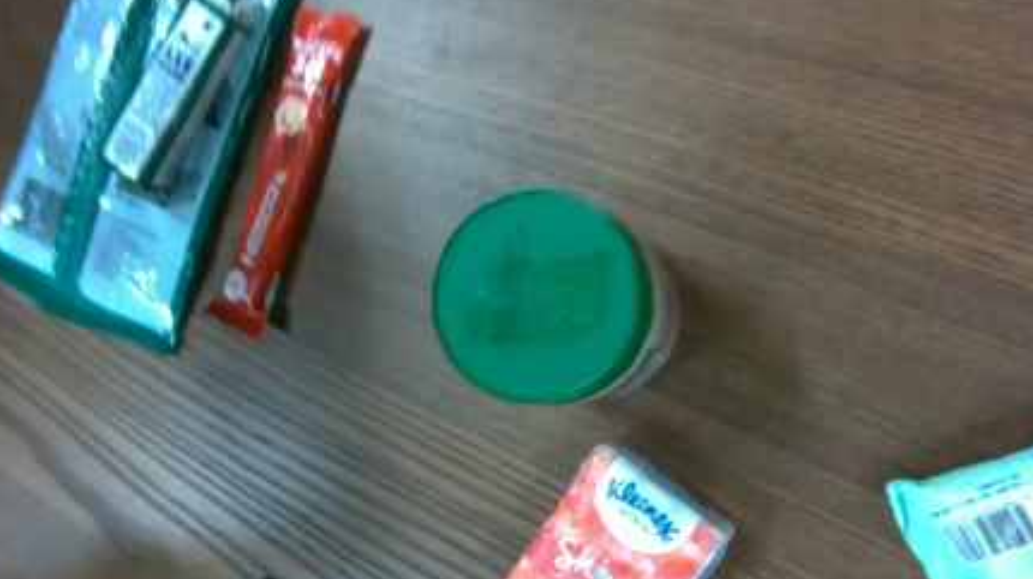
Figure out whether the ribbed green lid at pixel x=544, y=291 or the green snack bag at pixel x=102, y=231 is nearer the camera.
The ribbed green lid.
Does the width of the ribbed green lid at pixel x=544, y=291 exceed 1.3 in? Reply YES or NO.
YES.
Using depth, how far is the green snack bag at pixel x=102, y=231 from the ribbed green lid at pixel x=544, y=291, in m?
About 0.272 m.
